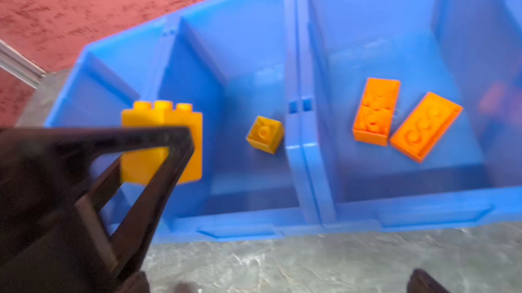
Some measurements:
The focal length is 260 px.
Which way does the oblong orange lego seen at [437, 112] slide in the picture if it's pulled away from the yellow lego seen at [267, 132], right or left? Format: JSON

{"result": "right"}

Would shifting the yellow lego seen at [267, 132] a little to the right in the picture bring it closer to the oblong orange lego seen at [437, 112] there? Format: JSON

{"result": "yes"}

